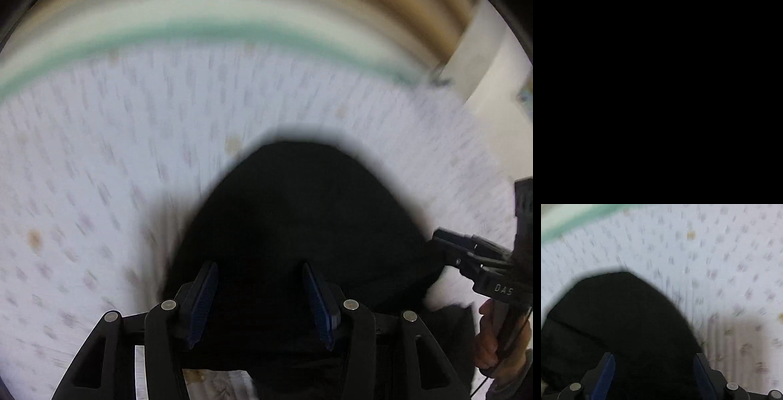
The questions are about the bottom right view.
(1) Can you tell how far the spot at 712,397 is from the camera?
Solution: 7.2 cm.
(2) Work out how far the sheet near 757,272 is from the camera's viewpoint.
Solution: 19.4 cm.
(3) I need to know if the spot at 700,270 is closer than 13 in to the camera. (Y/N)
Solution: Y.
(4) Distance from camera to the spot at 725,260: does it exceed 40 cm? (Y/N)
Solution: N.
